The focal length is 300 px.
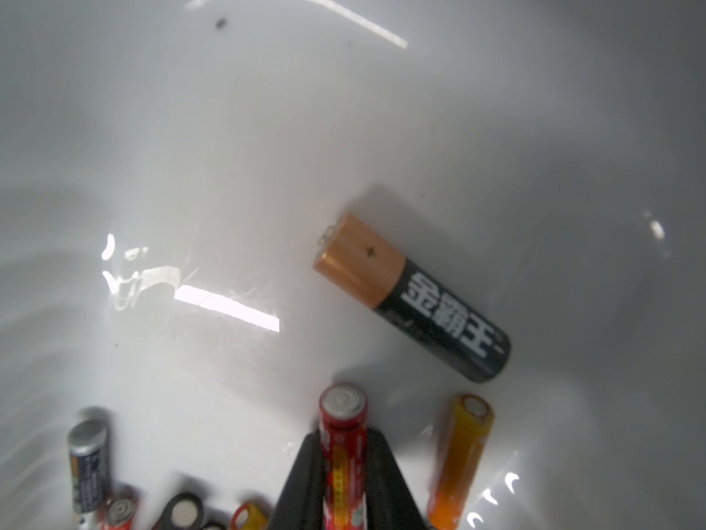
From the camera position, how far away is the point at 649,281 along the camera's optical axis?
7.6cm

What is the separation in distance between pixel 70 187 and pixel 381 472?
0.10 meters

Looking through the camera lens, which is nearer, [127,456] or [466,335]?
[466,335]

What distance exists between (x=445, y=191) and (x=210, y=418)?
0.10 metres

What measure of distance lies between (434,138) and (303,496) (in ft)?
0.26

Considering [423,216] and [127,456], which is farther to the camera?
[127,456]

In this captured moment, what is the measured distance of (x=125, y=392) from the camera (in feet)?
0.29

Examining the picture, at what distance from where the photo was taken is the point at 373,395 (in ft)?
0.30

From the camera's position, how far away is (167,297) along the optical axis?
0.08 metres

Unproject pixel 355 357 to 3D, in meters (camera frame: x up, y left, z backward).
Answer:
(-0.025, -0.001, -0.086)

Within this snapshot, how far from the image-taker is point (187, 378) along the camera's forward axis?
0.287 ft

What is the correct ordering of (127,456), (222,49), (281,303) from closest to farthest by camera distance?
1. (222,49)
2. (281,303)
3. (127,456)

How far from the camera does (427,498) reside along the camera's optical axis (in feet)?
0.34

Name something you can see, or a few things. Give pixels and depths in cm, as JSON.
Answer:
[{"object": "red battery", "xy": [342, 408], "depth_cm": 8.0}, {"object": "gold-and-black battery", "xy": [413, 298], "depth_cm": 6.7}, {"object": "box", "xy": [184, 161], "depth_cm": 6.6}]

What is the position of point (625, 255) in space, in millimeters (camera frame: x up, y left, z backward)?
(2, -63, -73)

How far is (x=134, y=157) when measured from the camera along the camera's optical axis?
0.07 m

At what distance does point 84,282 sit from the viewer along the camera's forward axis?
0.07m
